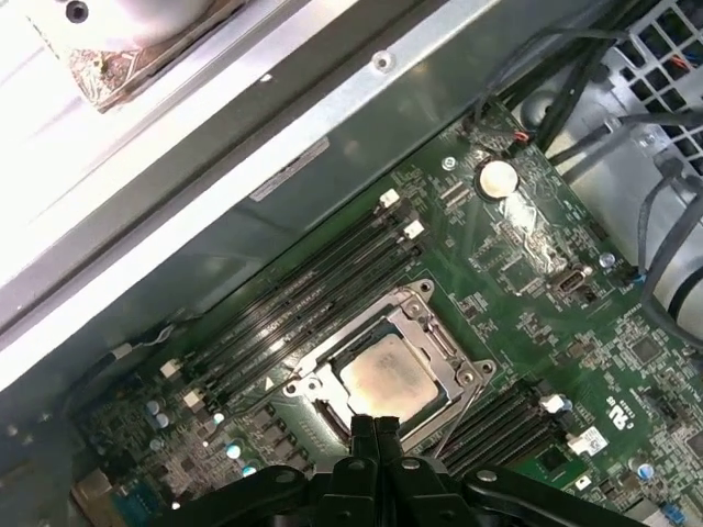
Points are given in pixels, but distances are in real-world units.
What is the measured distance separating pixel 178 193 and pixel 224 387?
173 millimetres

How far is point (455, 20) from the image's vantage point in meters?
0.094

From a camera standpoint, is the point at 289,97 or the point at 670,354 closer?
the point at 289,97

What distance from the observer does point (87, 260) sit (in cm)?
9.6

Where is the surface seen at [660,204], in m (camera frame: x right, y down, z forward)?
(0.180, -0.037, 0.249)

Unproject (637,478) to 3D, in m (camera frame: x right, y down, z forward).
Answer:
(0.157, 0.114, 0.235)

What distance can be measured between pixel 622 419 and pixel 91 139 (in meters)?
0.356

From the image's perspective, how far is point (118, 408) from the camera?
0.818 ft

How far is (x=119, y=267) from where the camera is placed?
3.79 inches

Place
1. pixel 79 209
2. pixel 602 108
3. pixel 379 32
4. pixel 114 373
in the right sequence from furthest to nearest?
pixel 79 209
pixel 602 108
pixel 114 373
pixel 379 32

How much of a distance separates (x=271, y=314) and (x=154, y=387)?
3.15 inches

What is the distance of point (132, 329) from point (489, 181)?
19.1cm

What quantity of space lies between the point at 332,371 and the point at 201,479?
0.326 feet

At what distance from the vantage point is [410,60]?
0.310 feet

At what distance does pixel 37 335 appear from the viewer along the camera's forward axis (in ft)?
0.319

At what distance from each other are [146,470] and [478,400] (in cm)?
19.3

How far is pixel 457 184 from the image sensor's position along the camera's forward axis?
24.0cm

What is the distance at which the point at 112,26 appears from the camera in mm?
246

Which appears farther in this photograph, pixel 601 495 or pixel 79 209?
pixel 79 209

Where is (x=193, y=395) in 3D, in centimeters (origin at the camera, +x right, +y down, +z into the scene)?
(-8.1, 6.7, 22.8)

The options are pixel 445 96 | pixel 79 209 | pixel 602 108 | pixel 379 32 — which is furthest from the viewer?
pixel 79 209

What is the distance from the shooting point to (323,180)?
175mm

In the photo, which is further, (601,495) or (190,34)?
(190,34)
